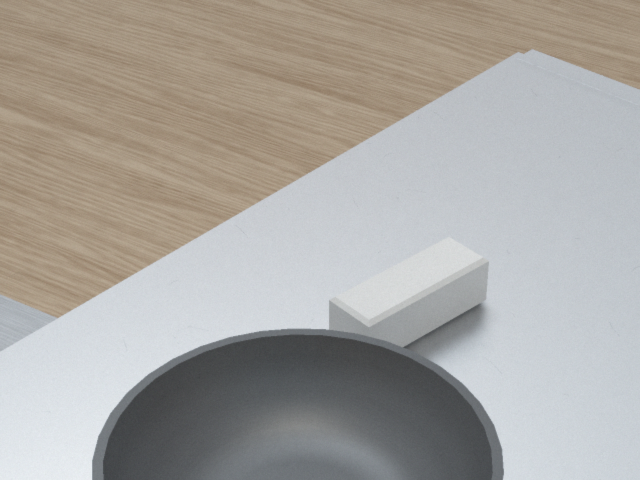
[INFO] distance the block seen at (413, 295) to point (416, 437): 0.059 meters
[INFO] sensor-to-point (416, 437) distance: 0.428 meters
[INFO] sensor-to-block seen at (413, 295) distance: 0.471 meters
[INFO] point (492, 367) camera range: 0.471 meters
[INFO] distance from point (626, 250) to point (204, 215): 1.997 meters
[INFO] nearer of point (410, 128) and point (204, 215): Point (410, 128)
